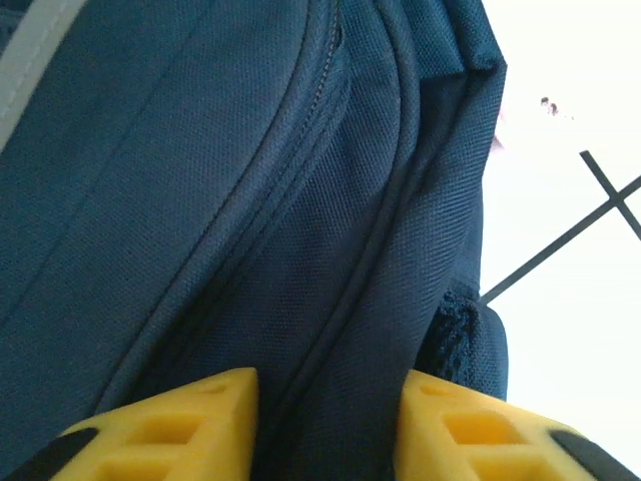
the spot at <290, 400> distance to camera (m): 0.081
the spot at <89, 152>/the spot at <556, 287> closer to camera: spot at <89, 152>
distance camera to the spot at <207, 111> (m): 0.075
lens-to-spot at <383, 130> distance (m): 0.081
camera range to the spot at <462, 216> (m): 0.078
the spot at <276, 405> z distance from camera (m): 0.082
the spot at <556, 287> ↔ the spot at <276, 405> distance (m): 0.118
